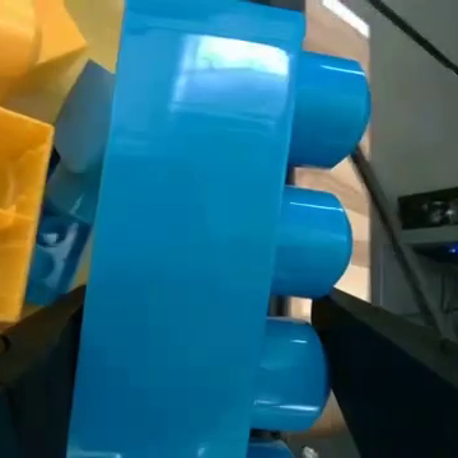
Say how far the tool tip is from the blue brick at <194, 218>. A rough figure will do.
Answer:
4 cm
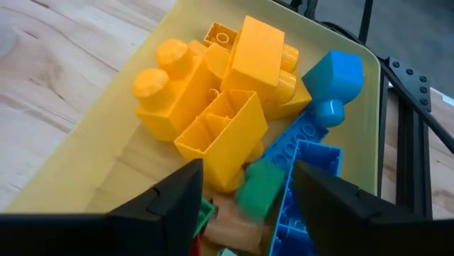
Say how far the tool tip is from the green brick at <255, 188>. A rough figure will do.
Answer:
6 cm
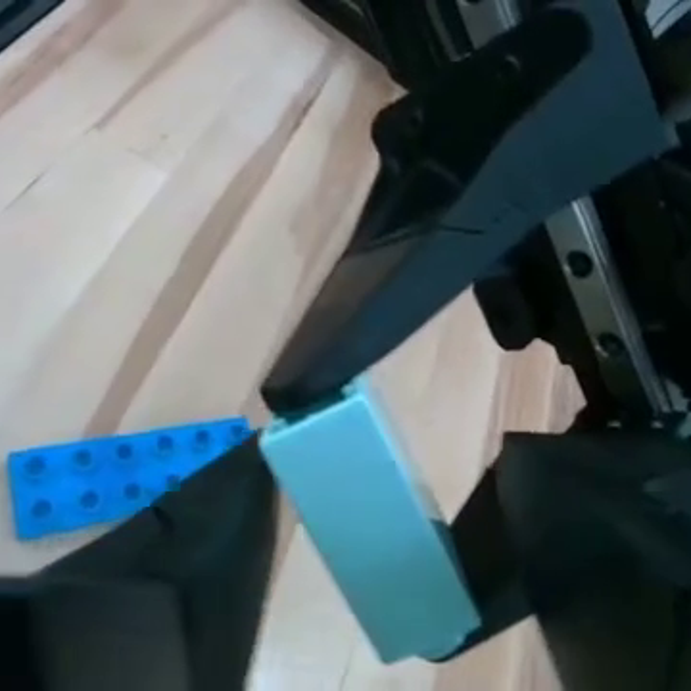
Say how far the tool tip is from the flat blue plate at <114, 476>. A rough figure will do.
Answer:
16 cm
